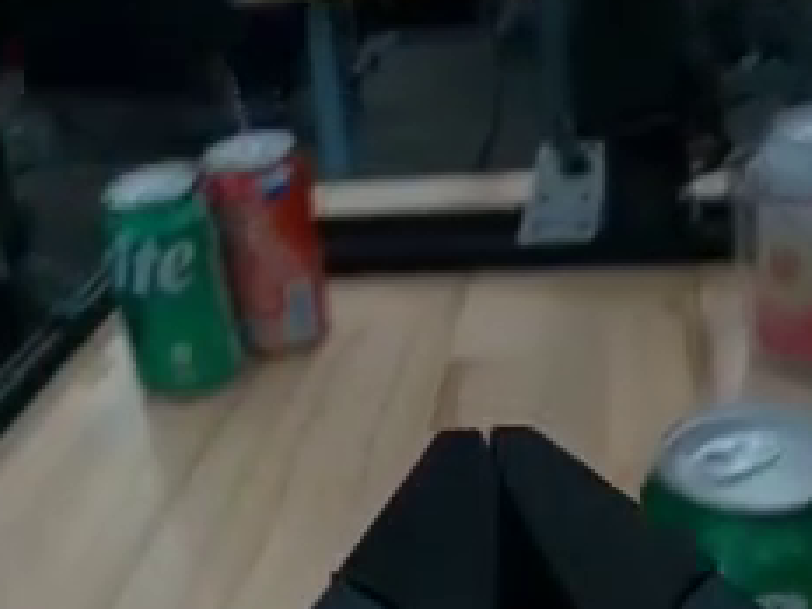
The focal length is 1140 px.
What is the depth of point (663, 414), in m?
0.574
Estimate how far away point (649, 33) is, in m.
0.646
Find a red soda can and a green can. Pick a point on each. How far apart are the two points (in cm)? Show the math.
Red soda can: pixel (257, 166), depth ≈ 64.8 cm
Green can: pixel (754, 488), depth ≈ 31.3 cm
Difference across the image ≈ 21.1 cm
Depth difference = 64.8 − 31.3 = 33.5 cm
Total distance = √(difference across the image² + depth difference²) = √(21.1² + 33.5²) = 39.6 cm
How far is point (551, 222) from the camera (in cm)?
77.4
